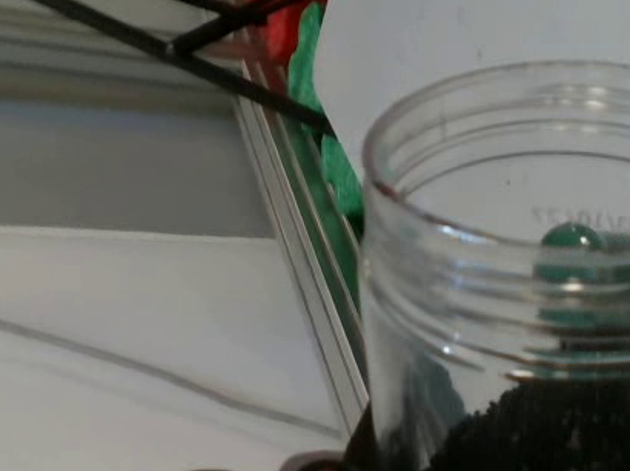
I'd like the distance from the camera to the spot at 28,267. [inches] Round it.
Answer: about 33 inches
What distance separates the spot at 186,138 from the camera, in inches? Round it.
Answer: about 43 inches
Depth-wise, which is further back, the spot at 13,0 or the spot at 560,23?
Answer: the spot at 13,0
